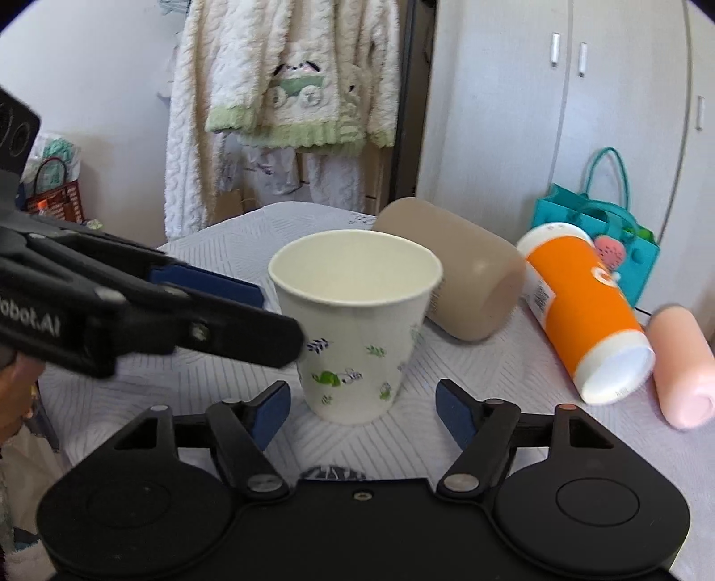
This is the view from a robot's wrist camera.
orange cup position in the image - (581, 304)
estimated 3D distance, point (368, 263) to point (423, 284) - 31 mm
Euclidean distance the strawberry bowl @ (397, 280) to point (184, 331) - can't see any strawberry bowl
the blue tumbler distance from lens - not found
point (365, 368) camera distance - 134 mm
